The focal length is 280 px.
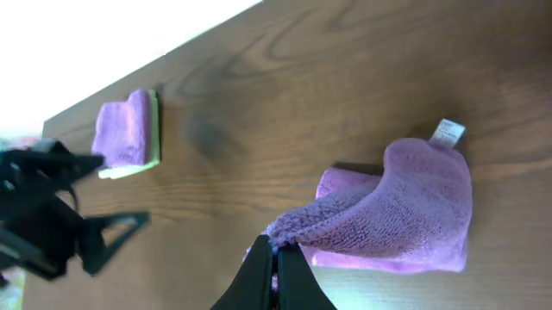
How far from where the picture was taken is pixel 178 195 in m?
0.497

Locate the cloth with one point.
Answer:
(406, 207)

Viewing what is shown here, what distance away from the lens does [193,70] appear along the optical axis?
532 mm

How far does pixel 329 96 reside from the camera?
14.93 inches

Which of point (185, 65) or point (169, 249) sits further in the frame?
point (185, 65)

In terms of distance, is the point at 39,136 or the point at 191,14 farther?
the point at 39,136

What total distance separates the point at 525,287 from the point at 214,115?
0.444m

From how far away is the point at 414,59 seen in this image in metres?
0.331

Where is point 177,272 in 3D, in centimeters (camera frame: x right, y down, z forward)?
(-16.2, 20.0, 46.8)

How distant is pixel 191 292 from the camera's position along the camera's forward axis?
1.463 feet

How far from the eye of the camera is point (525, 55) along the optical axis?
10.93 inches

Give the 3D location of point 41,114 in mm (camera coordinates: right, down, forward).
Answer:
(-693, -117, 829)

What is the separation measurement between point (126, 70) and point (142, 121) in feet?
0.693

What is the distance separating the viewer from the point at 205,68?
51.5 cm

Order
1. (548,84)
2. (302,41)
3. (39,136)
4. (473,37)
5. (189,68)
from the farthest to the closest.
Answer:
(39,136)
(189,68)
(302,41)
(473,37)
(548,84)

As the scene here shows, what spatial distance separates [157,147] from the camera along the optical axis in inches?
21.17

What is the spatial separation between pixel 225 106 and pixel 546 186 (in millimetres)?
412

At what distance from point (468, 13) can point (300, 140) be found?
24.2cm
